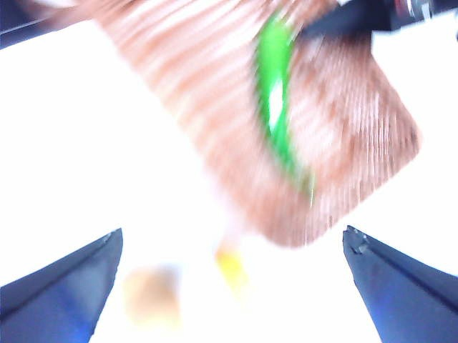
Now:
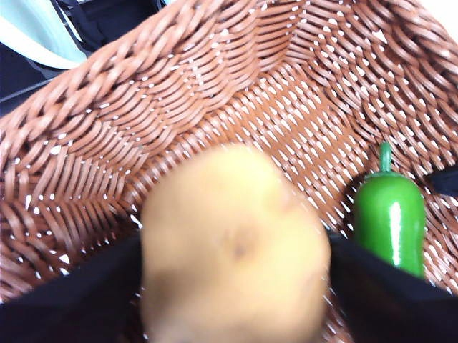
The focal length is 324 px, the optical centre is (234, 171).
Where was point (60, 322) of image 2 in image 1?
on the gripper
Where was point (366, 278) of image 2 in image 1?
on the gripper
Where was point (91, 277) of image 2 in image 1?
on the gripper
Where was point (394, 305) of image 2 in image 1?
on the gripper
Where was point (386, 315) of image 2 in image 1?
on the gripper
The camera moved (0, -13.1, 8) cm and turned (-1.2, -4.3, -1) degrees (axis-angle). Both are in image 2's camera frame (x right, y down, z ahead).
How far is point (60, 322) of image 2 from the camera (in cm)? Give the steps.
In image 1: it moves with the camera, so can't triangulate
Estimated depth: about 7.6 cm
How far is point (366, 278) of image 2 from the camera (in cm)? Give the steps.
In image 1: it moves with the camera, so can't triangulate
Estimated depth: about 9.6 cm
